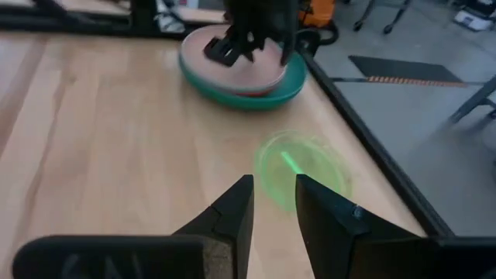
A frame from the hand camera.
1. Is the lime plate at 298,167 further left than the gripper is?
no
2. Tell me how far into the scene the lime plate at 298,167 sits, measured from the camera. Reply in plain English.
The camera is 39.4 cm from the lime plate at 298,167.
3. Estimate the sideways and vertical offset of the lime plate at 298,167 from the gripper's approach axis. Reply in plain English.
The in-plane displacement from the gripper axis to the lime plate at 298,167 amounts to 6.7 cm to the right and 12.0 cm down.
